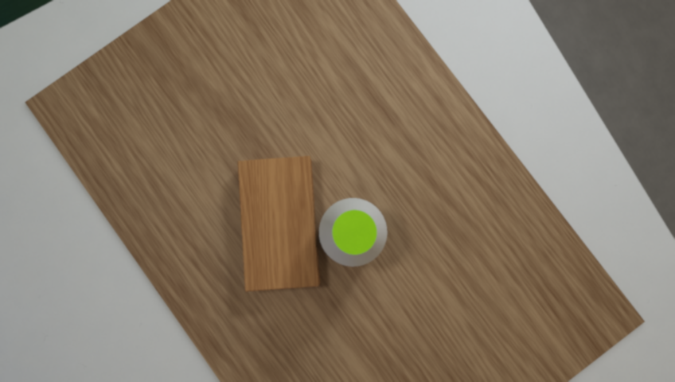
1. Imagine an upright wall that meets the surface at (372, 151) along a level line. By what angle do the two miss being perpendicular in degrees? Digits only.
0
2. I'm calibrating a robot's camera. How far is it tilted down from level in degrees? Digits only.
85
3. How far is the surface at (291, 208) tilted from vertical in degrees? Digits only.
90
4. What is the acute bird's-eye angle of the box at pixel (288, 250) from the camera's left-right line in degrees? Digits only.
86
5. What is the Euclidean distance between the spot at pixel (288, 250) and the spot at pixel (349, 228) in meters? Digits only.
0.10
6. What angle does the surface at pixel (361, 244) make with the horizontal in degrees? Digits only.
0
